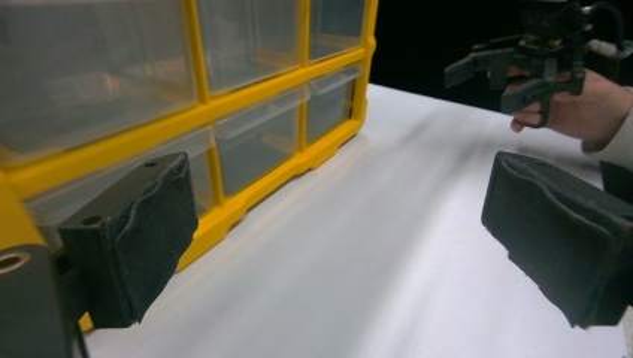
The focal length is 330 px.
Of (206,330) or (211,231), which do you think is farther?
(211,231)

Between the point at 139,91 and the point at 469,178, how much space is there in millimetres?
362

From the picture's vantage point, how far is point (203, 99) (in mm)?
227

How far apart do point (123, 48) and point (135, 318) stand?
0.161 meters

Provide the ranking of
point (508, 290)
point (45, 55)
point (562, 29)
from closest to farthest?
point (45, 55)
point (508, 290)
point (562, 29)

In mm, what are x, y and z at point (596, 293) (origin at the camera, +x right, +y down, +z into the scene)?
(55, 22, 63)

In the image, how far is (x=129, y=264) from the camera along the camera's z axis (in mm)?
66

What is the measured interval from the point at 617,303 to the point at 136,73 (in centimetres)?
22.0

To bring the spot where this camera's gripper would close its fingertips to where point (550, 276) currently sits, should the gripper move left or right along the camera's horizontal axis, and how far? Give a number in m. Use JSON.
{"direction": "right", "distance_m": 0.043}

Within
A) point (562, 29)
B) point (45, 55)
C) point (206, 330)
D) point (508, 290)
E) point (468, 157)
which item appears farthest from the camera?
point (468, 157)

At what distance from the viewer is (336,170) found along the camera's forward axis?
15.48 inches

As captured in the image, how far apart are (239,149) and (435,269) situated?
0.197 metres

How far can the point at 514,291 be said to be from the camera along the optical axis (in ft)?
0.854

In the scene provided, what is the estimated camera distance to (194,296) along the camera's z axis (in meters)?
0.239

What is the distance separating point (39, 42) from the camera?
5.72 inches

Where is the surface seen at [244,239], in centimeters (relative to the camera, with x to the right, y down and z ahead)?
(-6.5, 5.4, 29.1)

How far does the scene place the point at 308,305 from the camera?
0.784 feet

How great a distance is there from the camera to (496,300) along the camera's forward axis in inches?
9.94

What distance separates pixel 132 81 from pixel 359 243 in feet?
0.706

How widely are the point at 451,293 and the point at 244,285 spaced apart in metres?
0.163

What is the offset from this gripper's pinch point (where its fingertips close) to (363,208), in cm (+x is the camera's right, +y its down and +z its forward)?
(3.9, 2.8, 22.6)

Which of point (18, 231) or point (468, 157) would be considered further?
point (468, 157)

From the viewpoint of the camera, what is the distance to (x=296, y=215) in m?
0.322

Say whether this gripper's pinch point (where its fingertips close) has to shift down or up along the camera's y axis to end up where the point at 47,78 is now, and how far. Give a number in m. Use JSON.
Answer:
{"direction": "up", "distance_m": 0.050}

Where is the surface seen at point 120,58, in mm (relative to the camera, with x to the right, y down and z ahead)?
(-107, -66, 175)

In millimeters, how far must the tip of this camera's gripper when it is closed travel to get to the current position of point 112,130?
148

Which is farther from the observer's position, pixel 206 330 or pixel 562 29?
pixel 562 29
